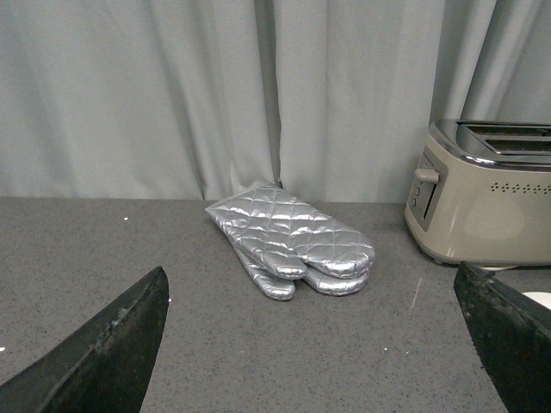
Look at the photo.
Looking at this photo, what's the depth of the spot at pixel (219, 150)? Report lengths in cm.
64.4cm
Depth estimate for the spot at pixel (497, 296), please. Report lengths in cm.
8.1cm
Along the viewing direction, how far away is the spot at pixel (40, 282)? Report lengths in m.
0.480m
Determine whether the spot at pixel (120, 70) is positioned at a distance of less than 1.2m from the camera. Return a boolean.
true
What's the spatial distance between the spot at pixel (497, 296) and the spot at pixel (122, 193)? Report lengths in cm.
70.1cm
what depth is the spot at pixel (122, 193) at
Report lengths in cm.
68.2cm
